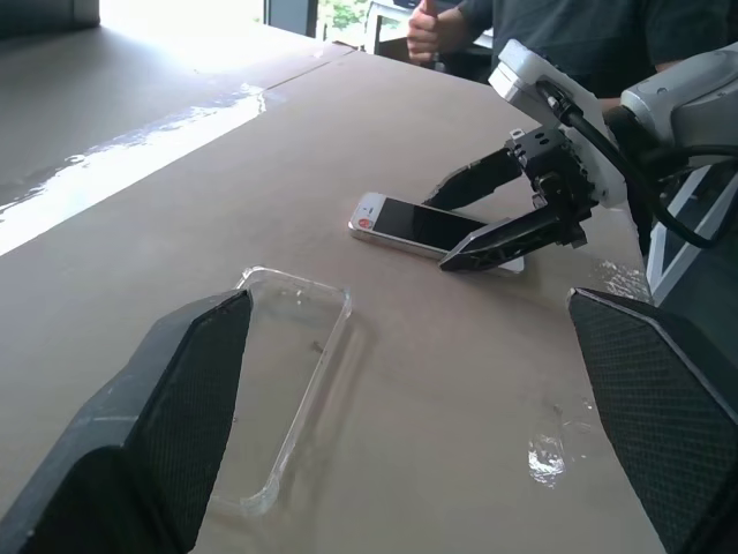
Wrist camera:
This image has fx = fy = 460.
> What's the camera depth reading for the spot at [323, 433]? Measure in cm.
around 18.8 centimetres
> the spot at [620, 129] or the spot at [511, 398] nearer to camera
the spot at [511, 398]
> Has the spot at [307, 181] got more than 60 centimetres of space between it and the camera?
no
